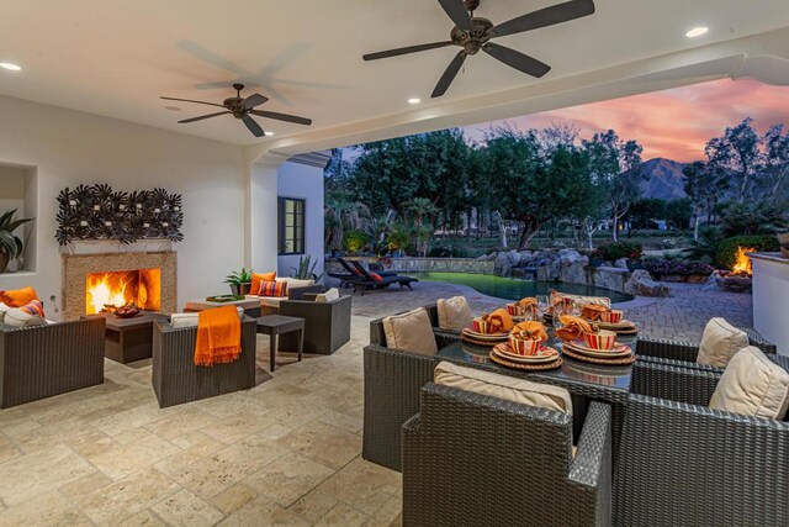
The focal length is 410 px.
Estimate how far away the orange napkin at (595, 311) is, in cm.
302.5
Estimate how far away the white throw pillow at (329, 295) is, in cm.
501.4
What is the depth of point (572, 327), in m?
2.434
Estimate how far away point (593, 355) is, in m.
2.135
